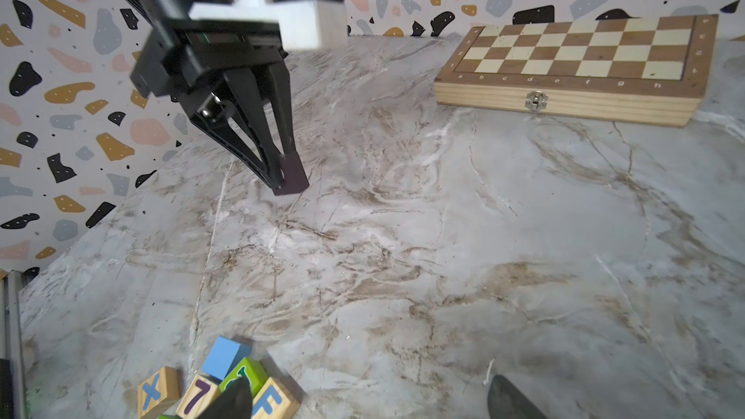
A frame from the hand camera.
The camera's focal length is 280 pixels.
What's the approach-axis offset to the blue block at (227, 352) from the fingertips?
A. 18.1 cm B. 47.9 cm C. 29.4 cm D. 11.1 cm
D.
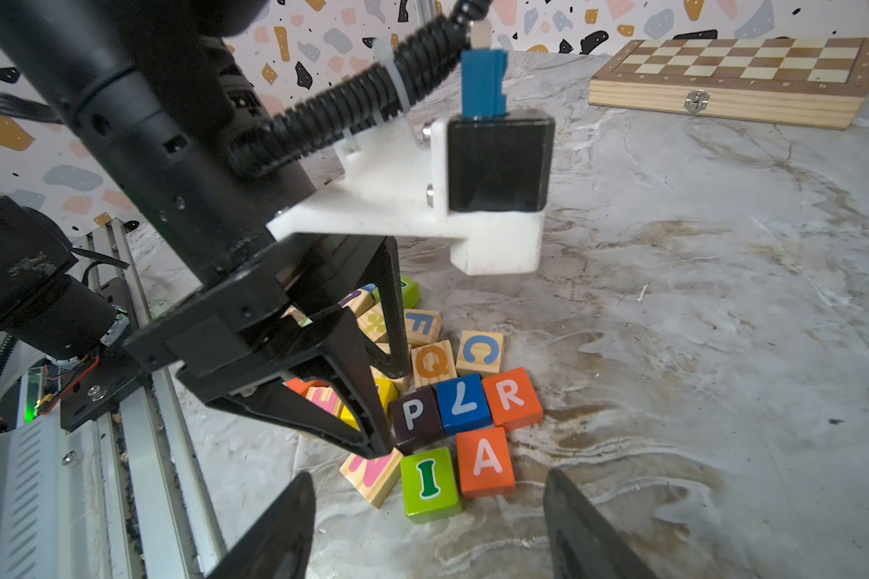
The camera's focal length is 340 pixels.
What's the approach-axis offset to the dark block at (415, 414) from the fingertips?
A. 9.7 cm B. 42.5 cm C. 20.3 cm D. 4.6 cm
A.
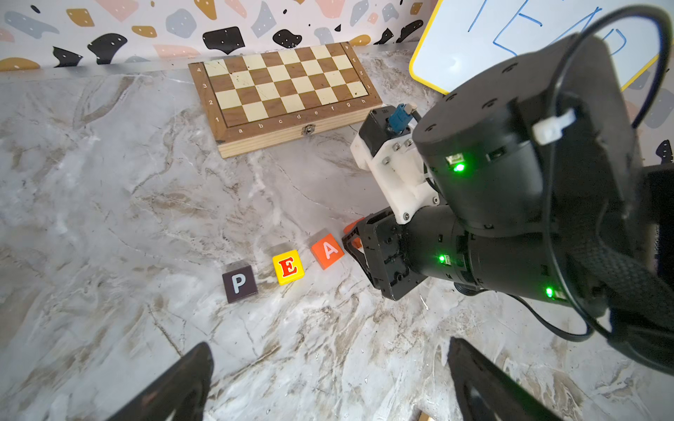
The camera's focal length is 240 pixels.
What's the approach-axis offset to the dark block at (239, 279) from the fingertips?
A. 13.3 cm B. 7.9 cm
A.
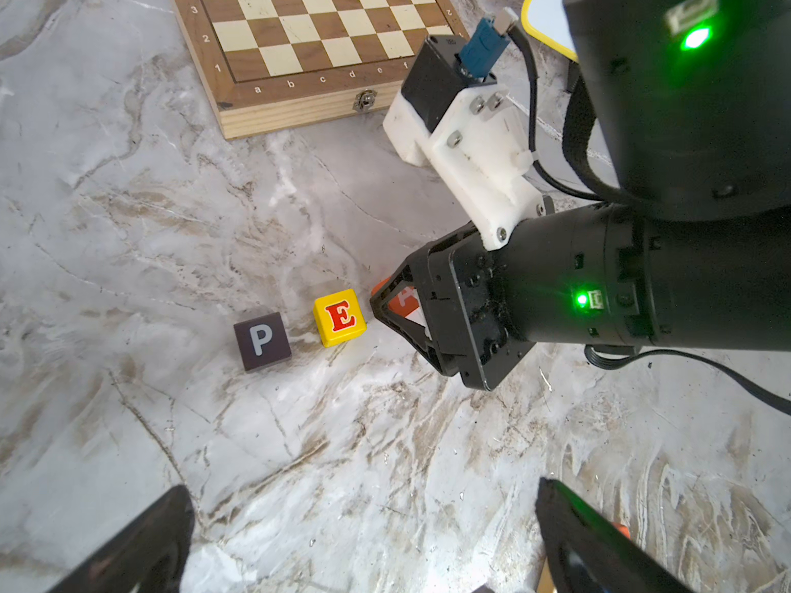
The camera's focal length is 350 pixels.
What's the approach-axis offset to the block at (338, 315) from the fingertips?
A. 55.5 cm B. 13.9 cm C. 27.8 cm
B.
